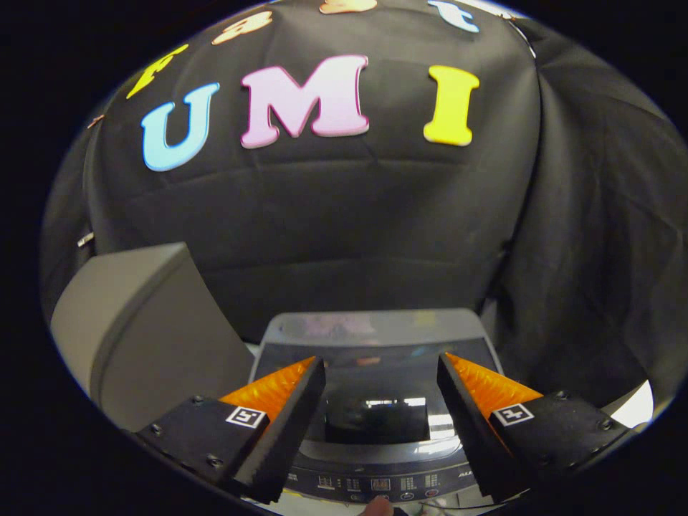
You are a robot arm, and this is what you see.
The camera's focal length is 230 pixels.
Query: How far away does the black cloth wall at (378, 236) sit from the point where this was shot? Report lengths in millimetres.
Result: I'd estimate 722 mm.
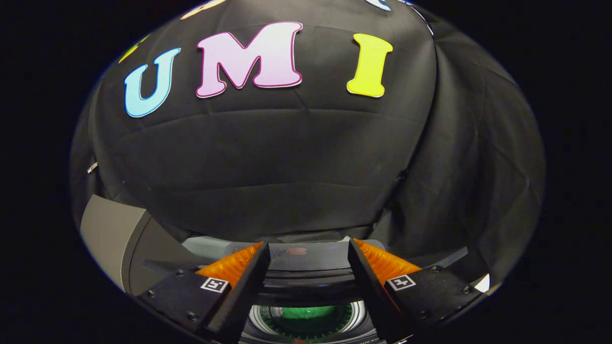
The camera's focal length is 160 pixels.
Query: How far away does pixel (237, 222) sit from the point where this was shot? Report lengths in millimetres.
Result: I'd estimate 802 mm.
